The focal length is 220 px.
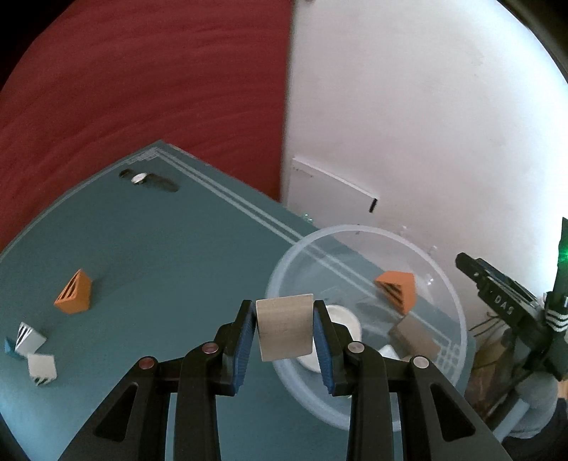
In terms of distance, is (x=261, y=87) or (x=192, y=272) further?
(x=261, y=87)

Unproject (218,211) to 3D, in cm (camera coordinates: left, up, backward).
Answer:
(9.3, 5.4, -29.8)

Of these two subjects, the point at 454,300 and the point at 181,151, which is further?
the point at 181,151

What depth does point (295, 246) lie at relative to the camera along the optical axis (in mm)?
224

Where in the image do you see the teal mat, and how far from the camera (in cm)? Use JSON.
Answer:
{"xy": [160, 265], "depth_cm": 22.8}

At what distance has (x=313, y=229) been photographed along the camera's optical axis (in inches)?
11.52

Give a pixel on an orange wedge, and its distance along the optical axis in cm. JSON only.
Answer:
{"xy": [396, 289], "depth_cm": 21.9}

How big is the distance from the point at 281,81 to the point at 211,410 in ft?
2.96

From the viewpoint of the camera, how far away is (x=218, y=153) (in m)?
0.65

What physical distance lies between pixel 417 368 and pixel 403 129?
0.71 m

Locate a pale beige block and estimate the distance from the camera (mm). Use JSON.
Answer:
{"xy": [286, 328], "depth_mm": 109}

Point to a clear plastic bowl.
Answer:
(355, 230)

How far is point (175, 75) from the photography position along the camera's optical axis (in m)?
0.37

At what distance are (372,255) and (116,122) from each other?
1.965 feet

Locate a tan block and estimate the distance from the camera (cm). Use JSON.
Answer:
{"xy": [414, 337], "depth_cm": 18.6}

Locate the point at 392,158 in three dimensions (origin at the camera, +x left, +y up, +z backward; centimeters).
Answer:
(-35.5, 30.1, -61.8)

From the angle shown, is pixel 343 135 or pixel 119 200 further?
pixel 343 135

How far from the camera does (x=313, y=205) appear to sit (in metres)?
0.98

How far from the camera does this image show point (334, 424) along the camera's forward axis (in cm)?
11.8

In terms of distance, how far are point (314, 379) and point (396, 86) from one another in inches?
29.04

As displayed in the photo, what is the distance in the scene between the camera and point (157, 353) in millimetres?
164

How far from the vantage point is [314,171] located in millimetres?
864

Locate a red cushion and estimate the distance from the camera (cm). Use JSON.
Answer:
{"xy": [142, 88], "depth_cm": 33.2}
